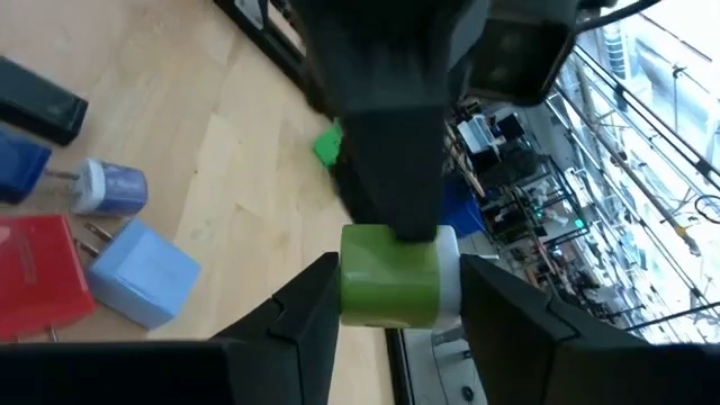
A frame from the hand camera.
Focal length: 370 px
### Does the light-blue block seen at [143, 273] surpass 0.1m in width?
No

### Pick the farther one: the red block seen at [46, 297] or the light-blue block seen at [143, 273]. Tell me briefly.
The light-blue block is further away.

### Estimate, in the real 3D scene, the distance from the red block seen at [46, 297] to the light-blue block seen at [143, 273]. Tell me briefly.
It's about 0.048m.

